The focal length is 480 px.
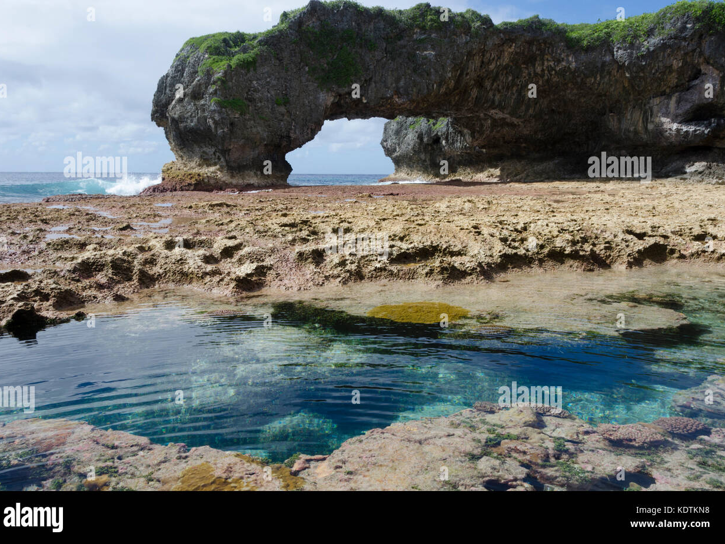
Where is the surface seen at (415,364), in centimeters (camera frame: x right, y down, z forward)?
(47, 83, 430)

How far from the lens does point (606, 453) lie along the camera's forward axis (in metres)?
2.90

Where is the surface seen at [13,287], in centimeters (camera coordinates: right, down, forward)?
(-438, 20, 597)

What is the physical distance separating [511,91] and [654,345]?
23.2 metres

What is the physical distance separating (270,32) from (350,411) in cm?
2347

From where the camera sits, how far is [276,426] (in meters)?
3.26

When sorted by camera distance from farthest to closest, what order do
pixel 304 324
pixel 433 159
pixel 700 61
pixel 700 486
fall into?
pixel 433 159
pixel 700 61
pixel 304 324
pixel 700 486

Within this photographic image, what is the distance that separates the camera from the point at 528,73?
24.4 meters

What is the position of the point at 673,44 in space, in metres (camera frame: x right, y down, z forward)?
(13.21, -9.66, 20.56)

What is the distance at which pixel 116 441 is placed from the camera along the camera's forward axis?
9.92 ft

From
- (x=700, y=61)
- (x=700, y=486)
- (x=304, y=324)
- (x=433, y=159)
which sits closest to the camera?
(x=700, y=486)

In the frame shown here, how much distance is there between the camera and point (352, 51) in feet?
76.8

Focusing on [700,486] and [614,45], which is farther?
[614,45]

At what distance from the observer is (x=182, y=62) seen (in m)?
23.7

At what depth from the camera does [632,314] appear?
223 inches

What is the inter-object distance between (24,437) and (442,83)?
24168mm

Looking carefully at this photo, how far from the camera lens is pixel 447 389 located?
3843mm

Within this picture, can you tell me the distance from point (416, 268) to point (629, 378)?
3829 mm

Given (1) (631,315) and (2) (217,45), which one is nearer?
(1) (631,315)

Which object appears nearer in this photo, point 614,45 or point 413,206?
point 413,206

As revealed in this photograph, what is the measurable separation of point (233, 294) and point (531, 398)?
14.5ft

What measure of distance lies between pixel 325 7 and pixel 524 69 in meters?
10.4

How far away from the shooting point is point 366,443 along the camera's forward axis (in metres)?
3.03
